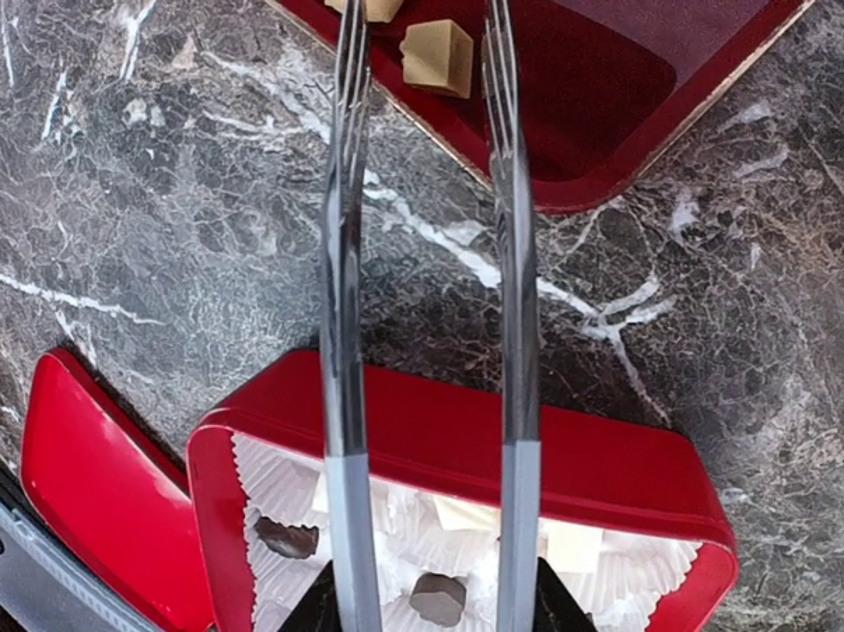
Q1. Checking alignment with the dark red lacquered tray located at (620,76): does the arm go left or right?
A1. right

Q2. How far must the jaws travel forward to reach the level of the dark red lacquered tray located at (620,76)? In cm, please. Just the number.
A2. 8.9

